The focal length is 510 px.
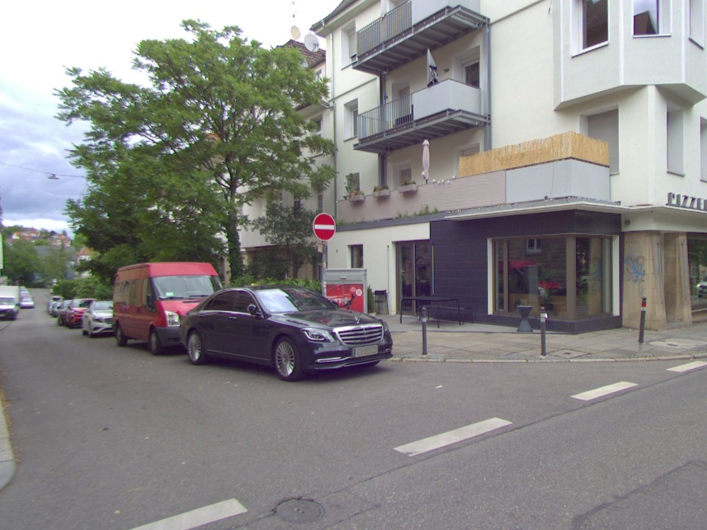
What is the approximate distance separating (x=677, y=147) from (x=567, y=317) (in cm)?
614

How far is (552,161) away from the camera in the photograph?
41.4 ft

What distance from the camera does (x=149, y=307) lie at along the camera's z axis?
498 inches

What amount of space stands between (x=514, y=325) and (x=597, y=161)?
4677mm

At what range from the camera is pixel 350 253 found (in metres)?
20.0

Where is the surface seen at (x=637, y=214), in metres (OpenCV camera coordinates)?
(7.45, -1.28, 12.80)

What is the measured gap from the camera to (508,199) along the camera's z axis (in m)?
13.8

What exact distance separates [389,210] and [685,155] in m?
9.24

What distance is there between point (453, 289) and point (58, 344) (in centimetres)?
1269

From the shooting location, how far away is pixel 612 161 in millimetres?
13712

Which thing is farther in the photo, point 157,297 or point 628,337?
point 157,297

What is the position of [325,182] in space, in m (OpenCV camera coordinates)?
(-1.23, -3.64, 23.69)

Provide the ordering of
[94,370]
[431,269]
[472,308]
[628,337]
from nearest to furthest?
[94,370]
[628,337]
[472,308]
[431,269]

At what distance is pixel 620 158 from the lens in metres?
13.2

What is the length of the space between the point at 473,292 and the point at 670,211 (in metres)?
5.67

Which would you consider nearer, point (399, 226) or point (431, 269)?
point (431, 269)

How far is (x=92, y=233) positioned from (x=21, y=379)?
84.0 feet

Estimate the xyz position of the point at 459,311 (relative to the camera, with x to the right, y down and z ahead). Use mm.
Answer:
(3182, 1336, 14939)

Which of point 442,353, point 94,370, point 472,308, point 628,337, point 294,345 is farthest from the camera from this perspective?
point 472,308

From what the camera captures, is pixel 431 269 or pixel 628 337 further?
pixel 431 269

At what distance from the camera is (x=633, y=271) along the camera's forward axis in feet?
42.6

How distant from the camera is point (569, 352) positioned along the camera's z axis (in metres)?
9.29

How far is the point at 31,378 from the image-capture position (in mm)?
10056
